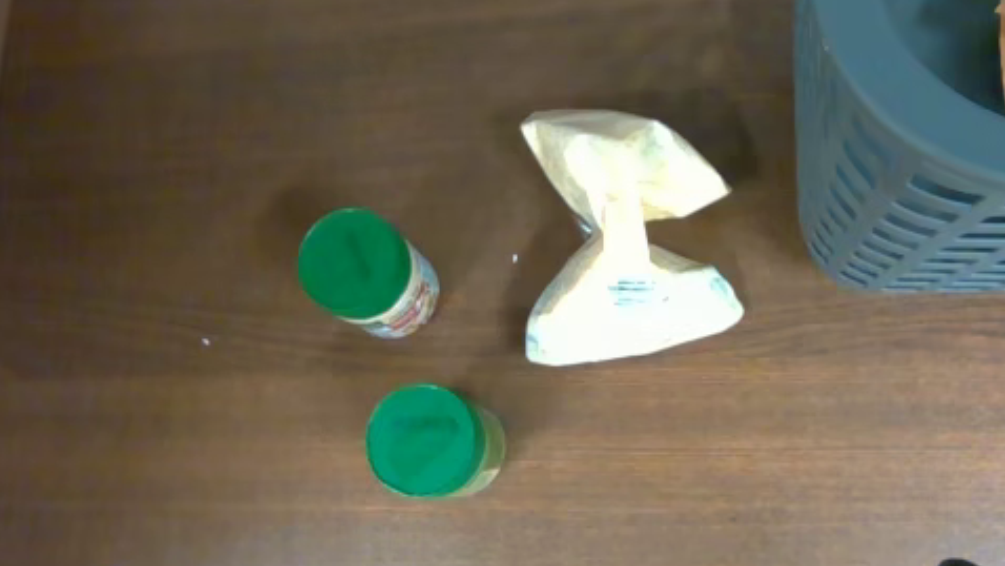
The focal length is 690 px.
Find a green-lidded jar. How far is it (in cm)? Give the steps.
Location: (368, 278)
Opposite edges: (315, 225), (417, 327)
Apparent size = √((417 − 315)² + (327 − 225)²) = 144 px
Real size ≈ 9.3 cm
Distance from the camera = focal length × real size / apparent size = 690 × 9.3 / 144 = 44.6 cm
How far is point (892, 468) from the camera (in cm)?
43.1
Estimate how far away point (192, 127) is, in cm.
55.0
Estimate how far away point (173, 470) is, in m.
0.501
